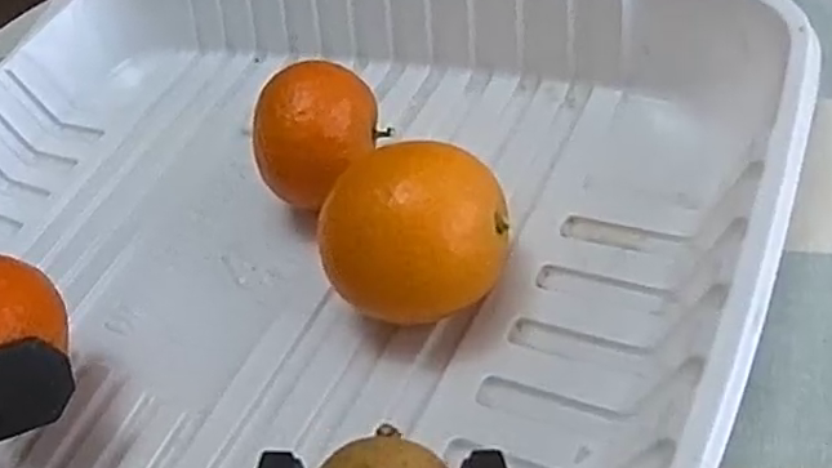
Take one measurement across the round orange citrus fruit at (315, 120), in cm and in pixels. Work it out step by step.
Real size ≈ 3.5 cm
Edge pixels: (262, 180), (355, 75)
Size in the image = √((355 - 262)² + (180 - 75)²) = 140 px
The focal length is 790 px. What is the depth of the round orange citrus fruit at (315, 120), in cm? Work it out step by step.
Depth = focal length × real size / size in the image = 790 × 3.5 / 140 = 19.8 cm
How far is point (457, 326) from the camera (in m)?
0.173
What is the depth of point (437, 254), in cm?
15.3
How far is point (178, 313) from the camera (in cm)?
20.2
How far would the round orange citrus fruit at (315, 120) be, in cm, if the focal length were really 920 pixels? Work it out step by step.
Depth = focal length × real size / size in the image = 920 × 3.5 / 140 = 23.0 cm
